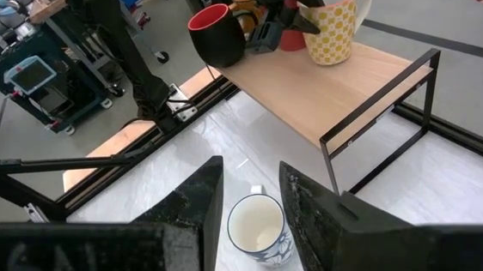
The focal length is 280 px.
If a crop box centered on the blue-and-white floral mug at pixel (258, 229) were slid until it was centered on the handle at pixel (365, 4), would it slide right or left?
Right.
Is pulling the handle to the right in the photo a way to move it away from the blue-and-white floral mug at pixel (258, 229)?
Yes.
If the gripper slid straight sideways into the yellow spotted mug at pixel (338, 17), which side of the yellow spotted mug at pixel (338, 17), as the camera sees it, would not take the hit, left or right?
Right.
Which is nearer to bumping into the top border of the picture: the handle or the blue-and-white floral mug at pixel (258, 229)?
The handle.
